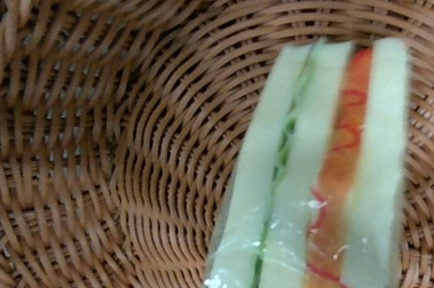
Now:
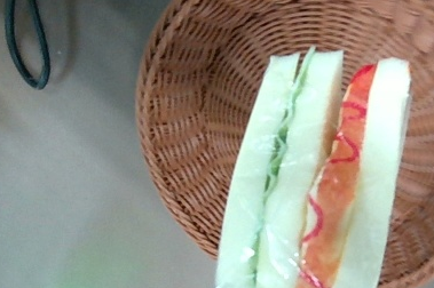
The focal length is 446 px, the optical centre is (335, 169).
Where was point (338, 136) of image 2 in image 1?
moved
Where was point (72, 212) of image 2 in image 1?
out of view
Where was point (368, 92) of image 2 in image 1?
moved
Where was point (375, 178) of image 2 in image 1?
moved
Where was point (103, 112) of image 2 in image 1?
out of view
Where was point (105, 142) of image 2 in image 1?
out of view
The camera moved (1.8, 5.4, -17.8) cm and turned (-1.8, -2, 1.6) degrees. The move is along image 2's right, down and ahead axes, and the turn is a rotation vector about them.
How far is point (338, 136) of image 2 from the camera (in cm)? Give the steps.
Match in image 1: it moved, so can't triangulate
Estimated depth ≈ 15.0 cm
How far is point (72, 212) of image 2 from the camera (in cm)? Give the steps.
Match in image 1: out of view, so can't triangulate
Estimated depth ≈ 50.3 cm
